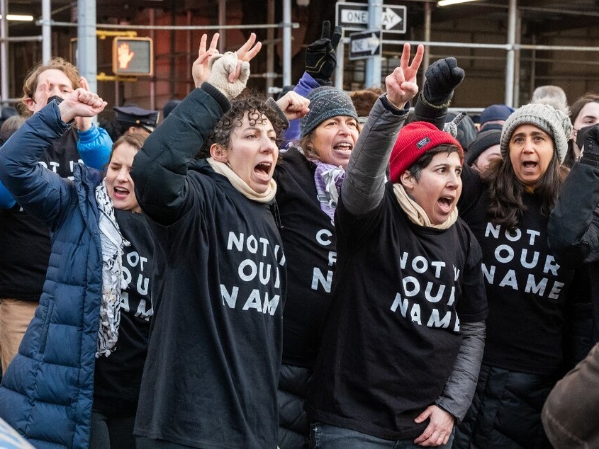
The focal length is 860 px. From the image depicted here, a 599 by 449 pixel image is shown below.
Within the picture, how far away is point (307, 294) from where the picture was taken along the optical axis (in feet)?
12.1

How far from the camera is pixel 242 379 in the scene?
2894mm

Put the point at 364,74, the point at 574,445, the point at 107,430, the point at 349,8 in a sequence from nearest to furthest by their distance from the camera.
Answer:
the point at 574,445
the point at 107,430
the point at 349,8
the point at 364,74

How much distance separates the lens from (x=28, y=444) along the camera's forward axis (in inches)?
90.7

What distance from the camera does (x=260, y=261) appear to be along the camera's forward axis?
302 cm

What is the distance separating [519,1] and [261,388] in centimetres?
1064

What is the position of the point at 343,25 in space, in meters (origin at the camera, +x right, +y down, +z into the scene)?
(0.45, -2.04, 8.79)

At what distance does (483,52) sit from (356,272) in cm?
1124

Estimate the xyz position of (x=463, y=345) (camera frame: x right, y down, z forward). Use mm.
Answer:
(676, 497, 3542)

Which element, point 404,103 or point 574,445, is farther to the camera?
point 404,103

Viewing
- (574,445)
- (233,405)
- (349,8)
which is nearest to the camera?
(574,445)

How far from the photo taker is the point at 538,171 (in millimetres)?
4069

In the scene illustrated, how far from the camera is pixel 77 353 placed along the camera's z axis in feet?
11.2

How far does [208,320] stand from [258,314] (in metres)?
0.20

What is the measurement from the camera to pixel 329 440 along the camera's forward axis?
3.21 meters

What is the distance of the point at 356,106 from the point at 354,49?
4367 mm

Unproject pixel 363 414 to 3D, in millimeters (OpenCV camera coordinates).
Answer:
(236, 704, 3185)

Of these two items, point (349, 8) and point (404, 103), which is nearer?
point (404, 103)

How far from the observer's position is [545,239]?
3987 mm

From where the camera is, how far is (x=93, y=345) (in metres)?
3.43

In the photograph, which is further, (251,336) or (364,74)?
(364,74)

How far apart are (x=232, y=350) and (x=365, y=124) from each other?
3.03 ft

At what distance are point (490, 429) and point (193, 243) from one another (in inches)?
75.4
